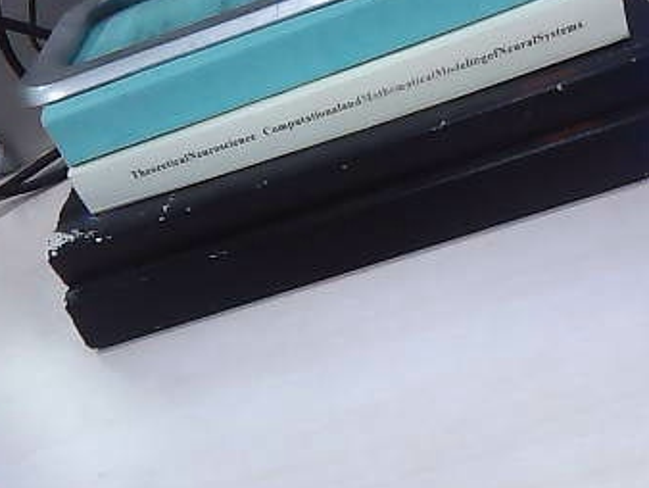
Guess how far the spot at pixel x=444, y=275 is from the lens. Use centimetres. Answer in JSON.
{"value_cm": 36.1}

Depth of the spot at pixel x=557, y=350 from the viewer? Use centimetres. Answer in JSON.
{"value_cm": 30.0}

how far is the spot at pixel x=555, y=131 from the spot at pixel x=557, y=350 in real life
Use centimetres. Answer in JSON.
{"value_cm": 10.6}

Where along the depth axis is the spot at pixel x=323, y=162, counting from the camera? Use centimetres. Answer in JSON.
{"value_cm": 37.8}

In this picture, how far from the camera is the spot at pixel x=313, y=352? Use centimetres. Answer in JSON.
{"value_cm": 35.1}

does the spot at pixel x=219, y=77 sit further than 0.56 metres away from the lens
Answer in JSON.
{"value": false}

